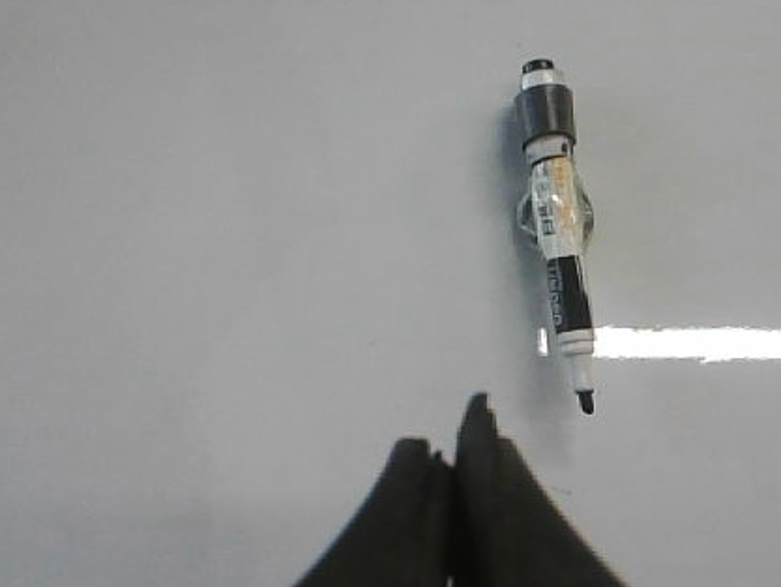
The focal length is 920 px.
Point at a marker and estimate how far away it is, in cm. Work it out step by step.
Position in the image: (555, 205)
Edges: (529, 62), (589, 413)
Size in pixels = sqrt((589 - 529)^2 + (413 - 62)^2) = 356 px
Physical size ≈ 13.6 cm
Depth = focal length * physical size / size in pixels = 920 * 13.6 / 356 = 35.1 cm
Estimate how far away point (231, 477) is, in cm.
35.8
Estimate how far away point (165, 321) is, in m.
0.367
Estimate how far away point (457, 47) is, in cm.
38.1
